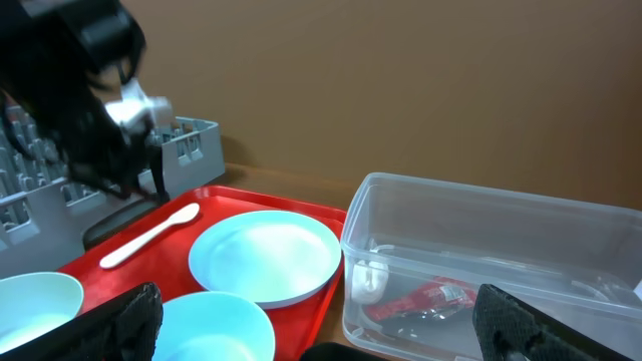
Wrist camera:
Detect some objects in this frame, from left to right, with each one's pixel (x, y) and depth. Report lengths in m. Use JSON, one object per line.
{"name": "light blue bowl", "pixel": [32, 305], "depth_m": 0.305}
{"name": "gray dish rack", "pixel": [45, 217], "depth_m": 0.365}
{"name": "red tray", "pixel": [164, 262], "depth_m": 0.398}
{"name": "white plastic object", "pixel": [190, 212], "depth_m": 0.491}
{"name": "light blue bowl", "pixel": [201, 326], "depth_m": 0.291}
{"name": "white plastic object", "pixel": [271, 259], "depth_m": 0.410}
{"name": "white plastic object", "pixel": [369, 280], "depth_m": 0.304}
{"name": "red plastic package", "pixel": [440, 293], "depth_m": 0.286}
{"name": "clear plastic bin", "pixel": [579, 264], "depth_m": 0.393}

